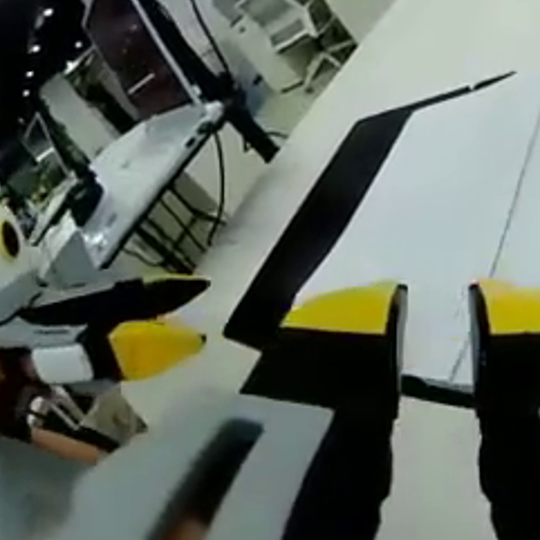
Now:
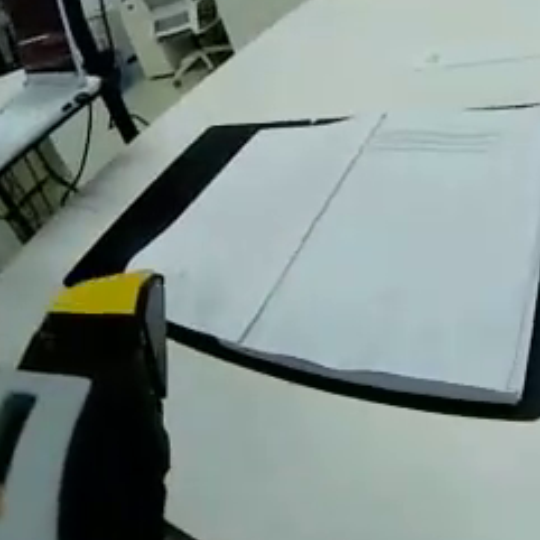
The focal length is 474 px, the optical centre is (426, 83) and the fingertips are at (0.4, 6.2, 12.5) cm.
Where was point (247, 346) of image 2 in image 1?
[462, 381]
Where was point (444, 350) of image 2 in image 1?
out of view
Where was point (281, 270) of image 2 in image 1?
[491, 257]
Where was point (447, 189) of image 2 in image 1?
out of view
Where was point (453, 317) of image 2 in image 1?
out of view
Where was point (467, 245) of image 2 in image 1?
out of view
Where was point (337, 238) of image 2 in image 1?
out of view
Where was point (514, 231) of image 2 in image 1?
out of view
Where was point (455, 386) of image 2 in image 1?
out of view
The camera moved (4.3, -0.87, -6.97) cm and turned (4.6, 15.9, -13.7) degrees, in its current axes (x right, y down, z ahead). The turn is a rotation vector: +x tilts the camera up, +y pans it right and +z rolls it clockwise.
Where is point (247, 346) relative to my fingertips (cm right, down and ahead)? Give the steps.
Match in image 1: (462, 381)
Lens distortion: too large to triangulate
Depth: about 26.7 cm
Right of the camera: about -12.0 cm
Down from the camera: about 17.7 cm
Offset = (right, down, depth) - fingertips = (-12.0, 17.7, 26.7) - (0.4, 6.2, 12.5) = (-12.4, 11.5, 14.2) cm
Is that point where the fingertips would close? no
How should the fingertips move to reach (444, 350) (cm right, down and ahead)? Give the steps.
Match in image 1: out of view, so can't triangulate
Depth: about 23.9 cm
Right of the camera: about 1.1 cm
Down from the camera: about 15.2 cm
Offset = (right, down, depth) - fingertips = (1.1, 15.2, 23.9) - (0.4, 6.2, 12.5) = (0.7, 9.0, 11.4) cm
Is that point where the fingertips would close? no
